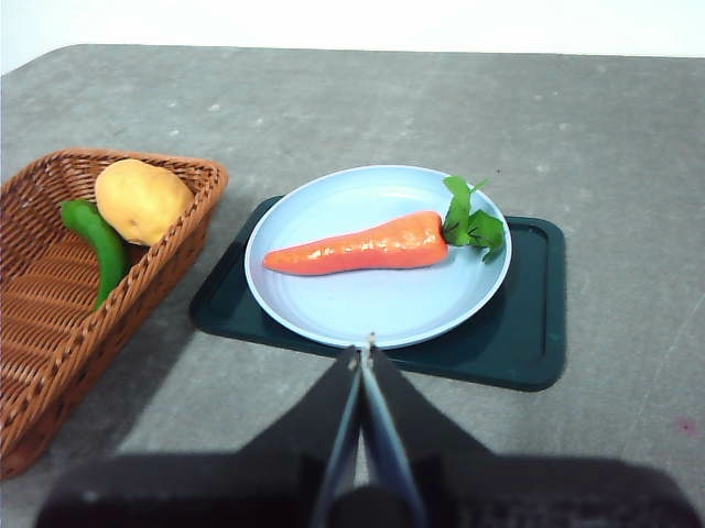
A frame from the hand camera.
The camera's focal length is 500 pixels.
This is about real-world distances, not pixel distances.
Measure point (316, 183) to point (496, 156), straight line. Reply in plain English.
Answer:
The distance from point (316, 183) to point (496, 156) is 18.7 centimetres.
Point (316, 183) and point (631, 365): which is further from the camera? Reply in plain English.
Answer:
Between point (316, 183) and point (631, 365), the one lying at greater depth is point (316, 183).
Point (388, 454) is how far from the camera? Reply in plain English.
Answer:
From where the picture was taken, point (388, 454) is about 9.1 centimetres away.
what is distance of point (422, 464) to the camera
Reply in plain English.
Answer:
The depth at point (422, 464) is 6.8 centimetres.
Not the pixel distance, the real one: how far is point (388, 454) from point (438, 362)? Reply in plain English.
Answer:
A string stretched from point (388, 454) to point (438, 362) would measure 23.4 centimetres.
